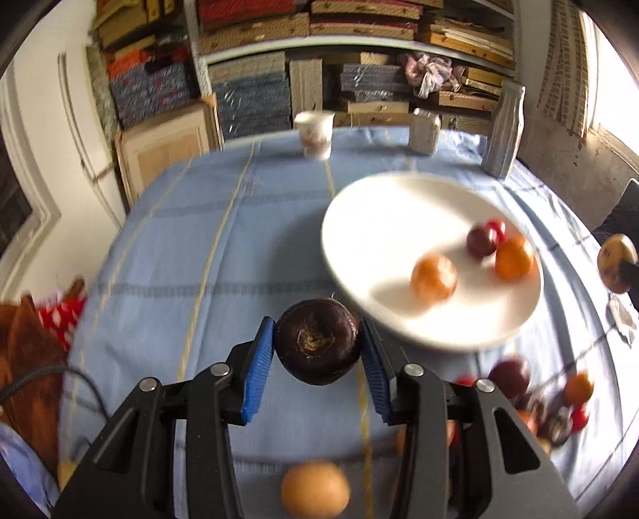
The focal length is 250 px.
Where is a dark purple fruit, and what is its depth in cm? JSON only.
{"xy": [318, 346], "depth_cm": 10.4}
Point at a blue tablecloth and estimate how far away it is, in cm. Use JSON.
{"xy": [168, 256], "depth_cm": 28.5}
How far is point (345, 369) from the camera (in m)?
0.102
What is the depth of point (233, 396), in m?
0.066
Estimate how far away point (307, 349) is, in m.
0.104
